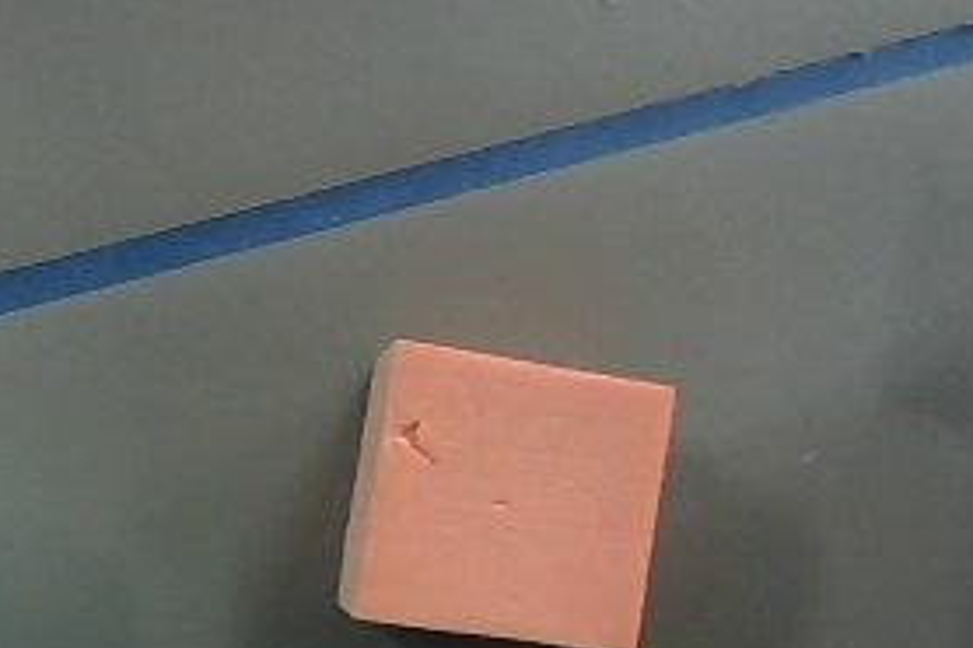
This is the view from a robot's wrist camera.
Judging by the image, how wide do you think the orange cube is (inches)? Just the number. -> 2.5
